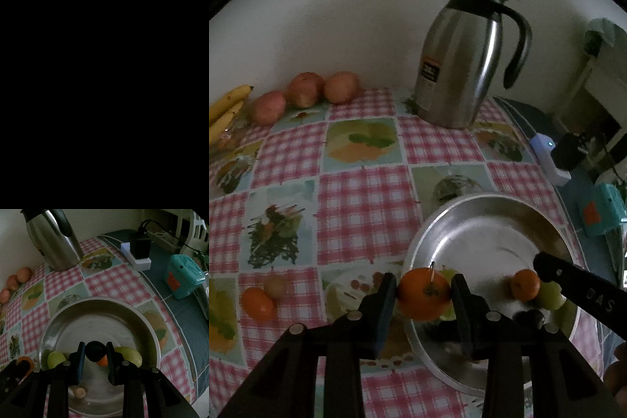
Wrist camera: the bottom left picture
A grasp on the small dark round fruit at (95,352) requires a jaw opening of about 1.0 inches.
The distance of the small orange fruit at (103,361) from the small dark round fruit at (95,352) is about 1.8 inches.
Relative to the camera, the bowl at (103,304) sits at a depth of 7.4 inches.
